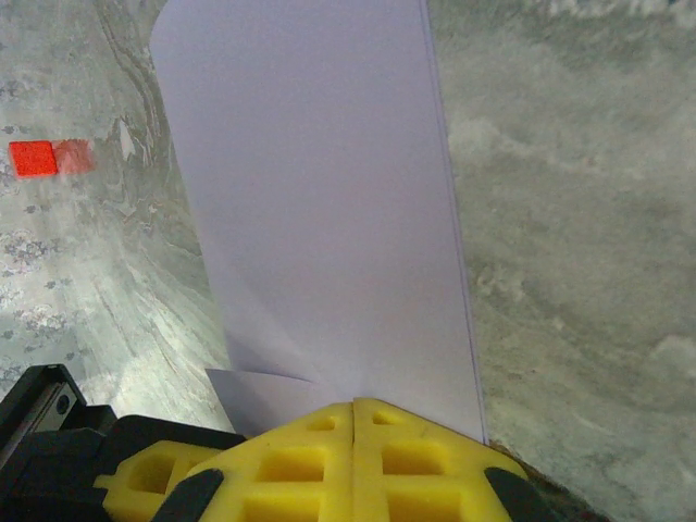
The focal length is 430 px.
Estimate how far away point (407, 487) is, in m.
0.059
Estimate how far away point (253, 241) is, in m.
0.116
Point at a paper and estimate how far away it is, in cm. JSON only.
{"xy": [327, 218], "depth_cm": 8.9}
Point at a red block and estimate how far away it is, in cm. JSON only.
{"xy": [33, 158], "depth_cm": 37.5}
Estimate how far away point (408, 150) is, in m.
0.069
